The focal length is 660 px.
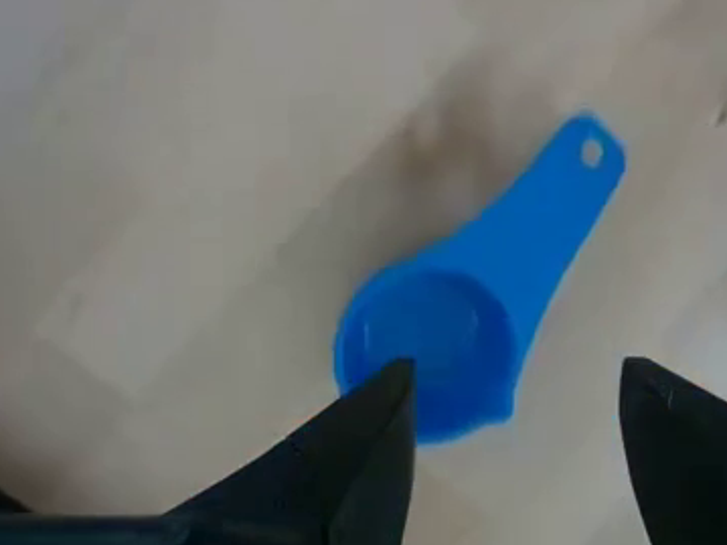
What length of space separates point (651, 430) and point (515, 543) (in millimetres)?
215

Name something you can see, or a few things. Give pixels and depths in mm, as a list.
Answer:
- blue cup (450, 321): 224 mm

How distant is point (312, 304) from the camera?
248mm

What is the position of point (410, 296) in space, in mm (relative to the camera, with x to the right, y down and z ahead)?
(16, 8, 221)

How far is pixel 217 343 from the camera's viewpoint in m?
0.25

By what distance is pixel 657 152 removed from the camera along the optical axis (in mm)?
243

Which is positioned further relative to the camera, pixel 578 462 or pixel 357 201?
pixel 578 462

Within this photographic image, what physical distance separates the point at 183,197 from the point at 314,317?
0.204ft

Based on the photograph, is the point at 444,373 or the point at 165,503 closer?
the point at 444,373

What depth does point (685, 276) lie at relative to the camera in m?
0.26

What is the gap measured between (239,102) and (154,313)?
3.15 inches

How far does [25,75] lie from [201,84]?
54 millimetres

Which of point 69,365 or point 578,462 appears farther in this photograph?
point 578,462

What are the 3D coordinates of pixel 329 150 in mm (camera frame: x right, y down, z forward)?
(-11, -43, 236)

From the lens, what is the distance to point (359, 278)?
0.810ft

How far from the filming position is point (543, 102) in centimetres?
23.6

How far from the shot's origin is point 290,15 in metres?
0.23

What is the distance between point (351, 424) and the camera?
3.12 inches
